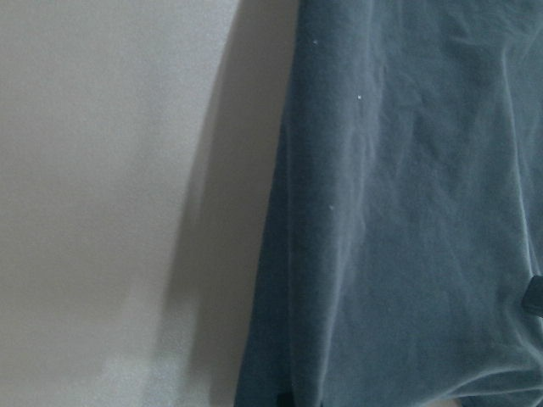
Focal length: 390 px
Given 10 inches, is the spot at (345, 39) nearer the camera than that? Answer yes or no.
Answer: yes
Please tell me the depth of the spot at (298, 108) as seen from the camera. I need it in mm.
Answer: 161 millimetres
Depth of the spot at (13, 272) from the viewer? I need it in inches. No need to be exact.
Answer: 5 inches
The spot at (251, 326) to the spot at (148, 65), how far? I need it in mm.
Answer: 106 millimetres
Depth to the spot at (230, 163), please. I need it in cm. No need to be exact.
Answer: 16 centimetres
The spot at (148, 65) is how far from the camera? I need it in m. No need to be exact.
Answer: 0.14 metres
